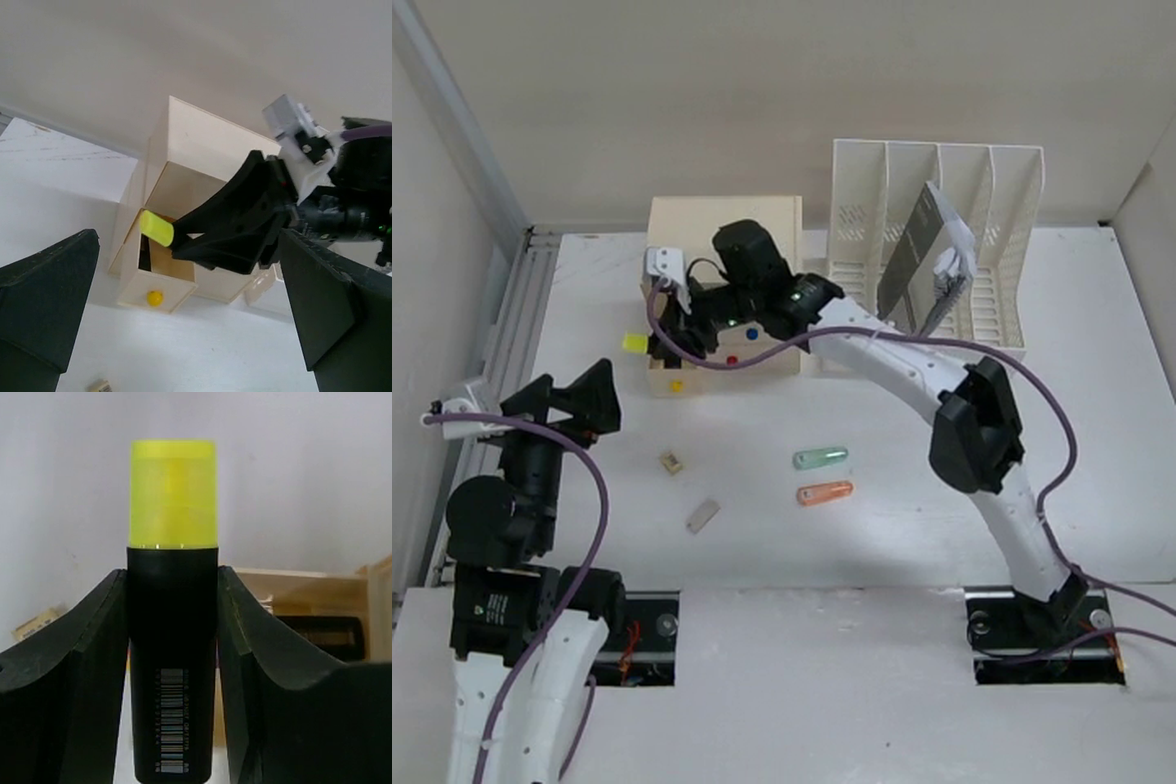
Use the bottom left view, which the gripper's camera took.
<question>Looking at the yellow cap at pixel (173, 497), how wide is it? Use a full sentence.</question>
<answer>The yellow cap at pixel (173, 497) has a width of 1.0 inches.</answer>
<question>i need the depth for the yellow cap at pixel (173, 497)
Use a full sentence.</question>
<answer>Judging by eye, the yellow cap at pixel (173, 497) is 5.4 inches from the camera.</answer>
